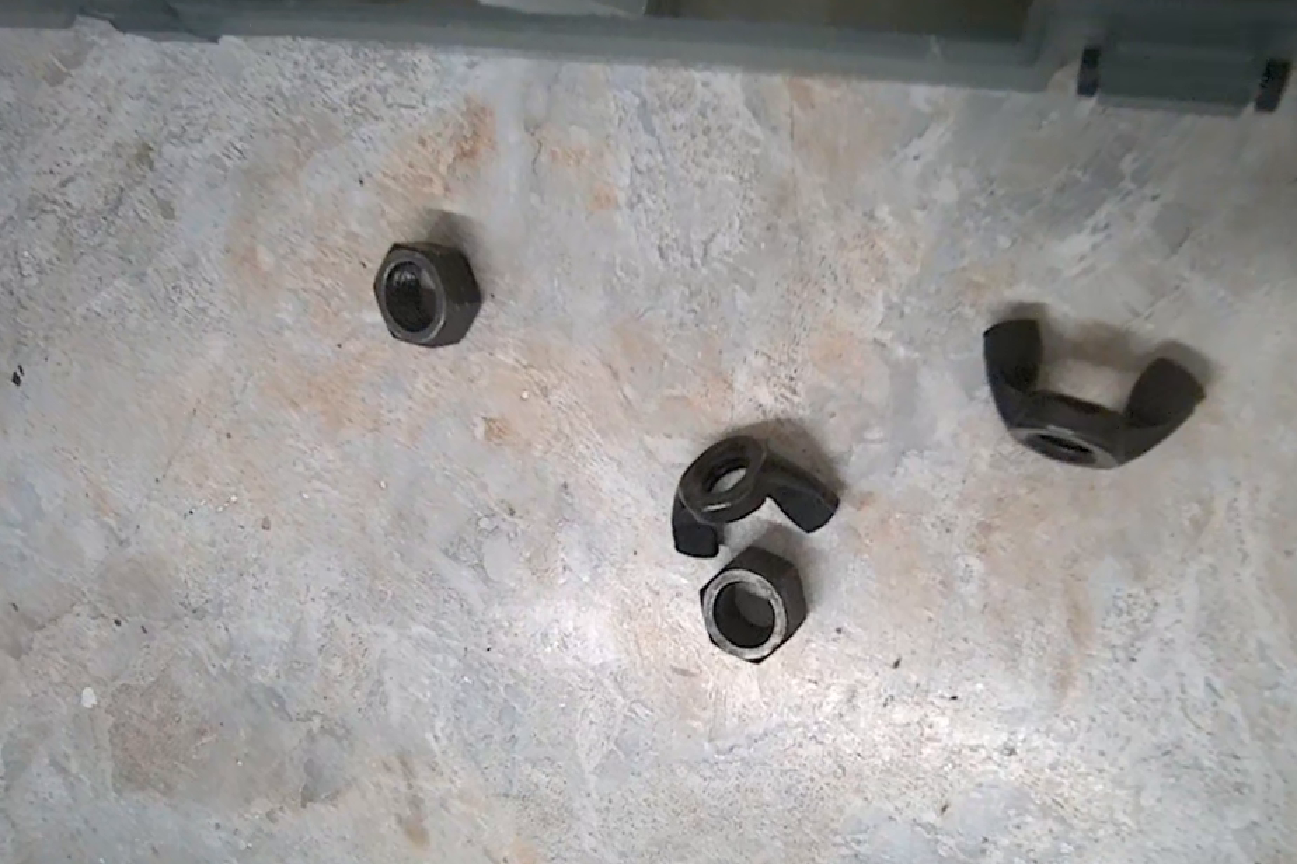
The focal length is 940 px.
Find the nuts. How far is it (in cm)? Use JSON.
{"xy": [788, 592], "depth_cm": 20.5}
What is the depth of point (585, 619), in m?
0.238
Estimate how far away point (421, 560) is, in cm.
25.3
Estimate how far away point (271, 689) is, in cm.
28.9
